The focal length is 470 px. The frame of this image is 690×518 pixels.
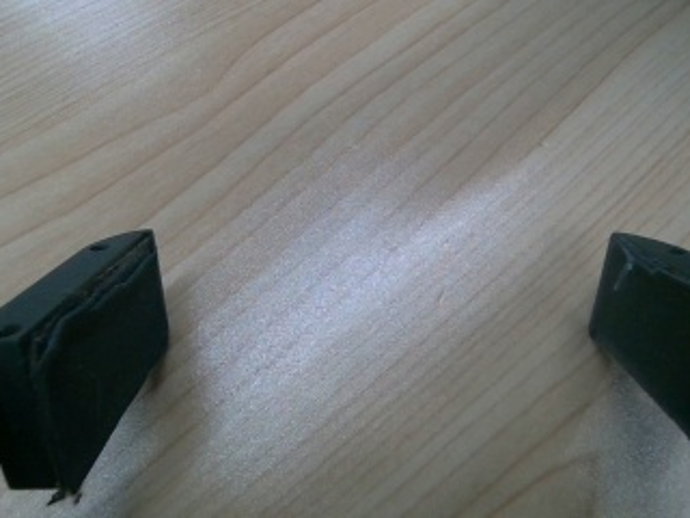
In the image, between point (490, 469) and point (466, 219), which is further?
point (466, 219)

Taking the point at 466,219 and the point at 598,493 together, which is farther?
the point at 466,219

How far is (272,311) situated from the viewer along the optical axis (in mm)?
100

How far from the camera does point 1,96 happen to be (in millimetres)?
122

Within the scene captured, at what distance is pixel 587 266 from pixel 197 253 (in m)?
0.088

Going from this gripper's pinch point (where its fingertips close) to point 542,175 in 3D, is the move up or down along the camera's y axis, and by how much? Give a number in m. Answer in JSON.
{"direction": "up", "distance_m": 0.022}

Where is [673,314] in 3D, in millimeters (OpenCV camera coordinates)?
(47, 8, 66)

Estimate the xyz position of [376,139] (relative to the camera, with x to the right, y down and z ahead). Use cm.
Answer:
(0.8, -3.0, 11.8)

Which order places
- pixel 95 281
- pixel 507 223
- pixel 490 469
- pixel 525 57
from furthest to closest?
pixel 525 57 → pixel 507 223 → pixel 490 469 → pixel 95 281

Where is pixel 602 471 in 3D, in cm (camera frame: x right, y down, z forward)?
(4.9, 4.1, 8.8)

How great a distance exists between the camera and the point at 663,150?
0.387ft

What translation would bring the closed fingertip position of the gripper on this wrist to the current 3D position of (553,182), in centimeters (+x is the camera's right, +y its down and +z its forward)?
(4.0, -2.1, 0.2)

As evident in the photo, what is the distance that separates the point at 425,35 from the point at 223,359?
10.4 centimetres

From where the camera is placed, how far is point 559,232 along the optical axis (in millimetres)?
108

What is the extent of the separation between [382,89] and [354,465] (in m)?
0.092

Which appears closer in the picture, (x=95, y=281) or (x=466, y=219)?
(x=95, y=281)

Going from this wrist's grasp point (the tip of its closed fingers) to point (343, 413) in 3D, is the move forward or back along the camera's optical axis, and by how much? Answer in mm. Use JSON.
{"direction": "back", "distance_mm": 19}

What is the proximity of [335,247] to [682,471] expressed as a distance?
8.2 cm

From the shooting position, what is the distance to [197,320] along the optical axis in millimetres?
99

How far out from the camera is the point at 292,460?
0.291ft

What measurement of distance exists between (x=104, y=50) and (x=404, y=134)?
86 millimetres

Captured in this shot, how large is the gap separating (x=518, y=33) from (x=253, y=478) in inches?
5.26

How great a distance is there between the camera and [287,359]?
0.315 feet

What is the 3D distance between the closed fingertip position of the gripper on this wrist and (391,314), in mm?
15

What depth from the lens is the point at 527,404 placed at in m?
0.093

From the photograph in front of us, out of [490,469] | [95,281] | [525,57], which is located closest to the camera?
[95,281]

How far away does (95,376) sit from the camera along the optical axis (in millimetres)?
66
